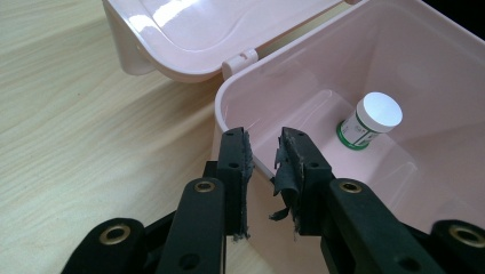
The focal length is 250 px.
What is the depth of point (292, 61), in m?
0.169
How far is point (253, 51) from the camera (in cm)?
12.3
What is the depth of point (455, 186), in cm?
25.8
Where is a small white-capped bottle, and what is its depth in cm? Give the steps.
Location: (376, 117)
Opposite edges: (346, 145), (392, 99)
Apparent span = √((392 − 346)² + (145 − 99)²) = 65 px
Real span ≈ 6.4 cm
Depth = focal length × real span / apparent span = 250 × 6.4 / 65 = 24.6 cm
